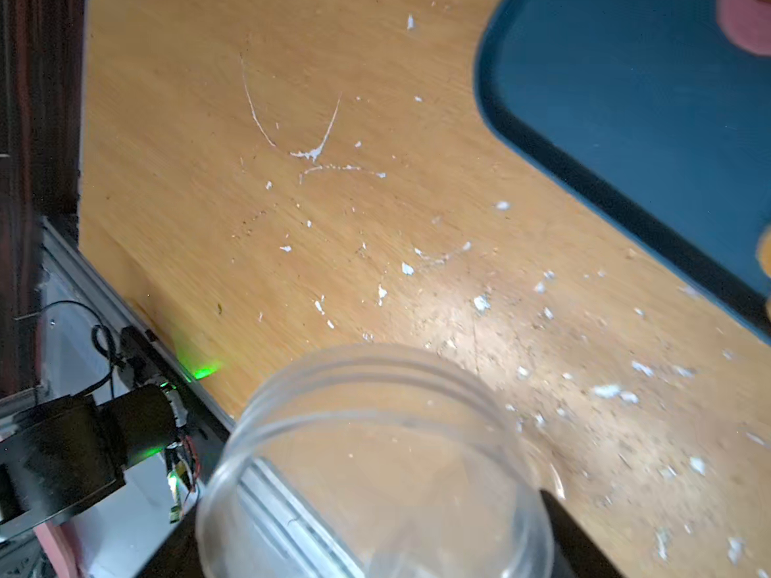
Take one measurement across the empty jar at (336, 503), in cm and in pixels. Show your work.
Actual size ≈ 6.0 cm
Opposite edges: (199, 503), (543, 503)
Size in the image = 543 - 199 = 344 px
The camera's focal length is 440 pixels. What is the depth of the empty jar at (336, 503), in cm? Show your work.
Distance from the camera = focal length * actual size / size in the image = 440 * 6.0 / 344 = 7.7 cm
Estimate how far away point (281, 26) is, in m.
0.294
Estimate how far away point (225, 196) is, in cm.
36.1
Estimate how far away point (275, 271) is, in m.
0.343
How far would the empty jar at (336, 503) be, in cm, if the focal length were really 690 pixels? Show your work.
Distance from the camera = focal length * actual size / size in the image = 690 * 6.0 / 344 = 12.0 cm
